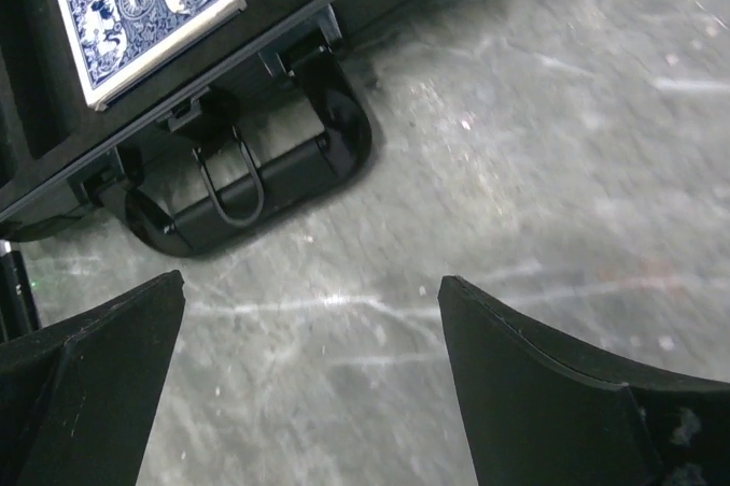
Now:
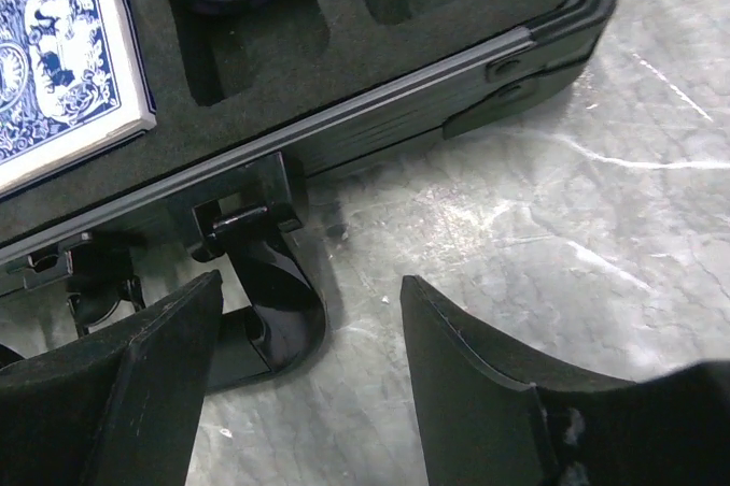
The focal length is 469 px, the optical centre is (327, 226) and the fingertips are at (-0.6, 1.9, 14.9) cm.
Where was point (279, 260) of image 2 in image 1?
[338, 88]
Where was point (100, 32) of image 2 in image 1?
out of view
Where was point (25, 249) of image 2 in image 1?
[167, 107]
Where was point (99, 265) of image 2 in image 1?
[216, 113]
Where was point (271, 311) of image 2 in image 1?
[337, 133]
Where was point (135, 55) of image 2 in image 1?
out of view
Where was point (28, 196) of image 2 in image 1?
[165, 70]
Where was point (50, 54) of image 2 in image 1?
out of view
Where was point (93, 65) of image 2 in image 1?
out of view
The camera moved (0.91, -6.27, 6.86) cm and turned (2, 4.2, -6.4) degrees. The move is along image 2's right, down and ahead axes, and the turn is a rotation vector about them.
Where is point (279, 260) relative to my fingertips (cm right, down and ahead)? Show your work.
Same point in image 1: (338, 88)
Lens distortion: small
With the camera's turn undone = (338, 88) rotated by (-2, -4.2, 6.4) degrees = (318, 106)
Shift in y = 106 - 260 = -154 px
Pixels from centre = 106 - 226 = -120 px
Depth = (focal length * move down - pixels from centre * move ahead) / shift = (469 * (-6.27) - (-120) * 6.86) / (-154) = (-2940.63 - (-823.2)) / (-154) = -2117.43 / (-154) = 13.7 cm
Right of the camera = (x - centre x) * depth / focal length = (279 - 327) * 13.7 / 469 = -1.4 cm
Down from the camera = (y - centre y) * depth / focal length = (260 - 226) * 13.7 / 469 = 1.0 cm
Offset = (right, down, depth) - fingertips = (-1.4, 1.0, 13.7) - (-0.6, 1.9, 14.9) = (-0.8, -0.9, -1.2) cm
Would the fingertips close on that exact spot? maybe
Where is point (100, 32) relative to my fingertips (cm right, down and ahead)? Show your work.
Same point in image 1: out of view, so can't triangulate
Depth by eye ≈ 13.0 cm
Right of the camera = (x - centre x) * depth / focal length = (100 - 327) * 13.0 / 469 = -6.3 cm
Down from the camera = (y - centre y) * depth / focal length = (32 - 226) * 13.0 / 469 = -5.4 cm
Offset = (right, down, depth) - fingertips = (-6.3, -5.4, 13.0) - (-0.6, 1.9, 14.9) = (-5.7, -7.3, -1.9) cm
Would the fingertips close on that exact spot? no
